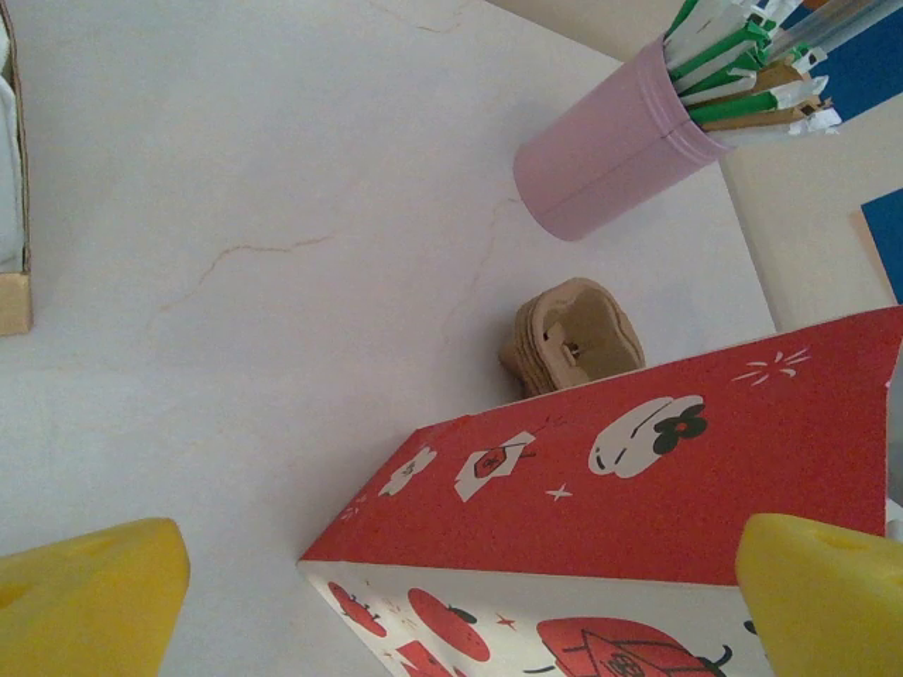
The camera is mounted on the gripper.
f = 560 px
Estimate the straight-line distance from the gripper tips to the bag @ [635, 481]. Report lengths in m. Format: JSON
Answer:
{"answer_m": 0.08}
